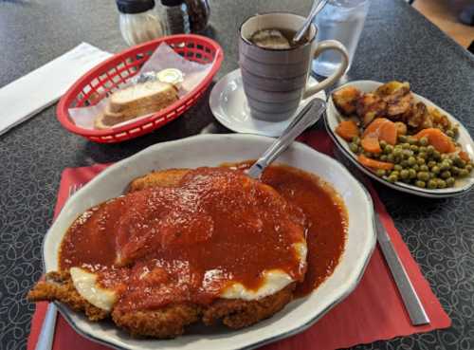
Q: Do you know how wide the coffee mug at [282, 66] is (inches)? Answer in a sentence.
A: The span of the coffee mug at [282, 66] from edge to edge is 4.1 inches.
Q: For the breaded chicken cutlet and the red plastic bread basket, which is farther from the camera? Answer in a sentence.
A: From the camera's viewpoint, the farther of the breaded chicken cutlet and the red plastic bread basket is the red plastic bread basket.
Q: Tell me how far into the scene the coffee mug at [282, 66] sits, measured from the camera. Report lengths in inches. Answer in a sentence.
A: The distance between the lens and the coffee mug at [282, 66] is 17.3 inches.
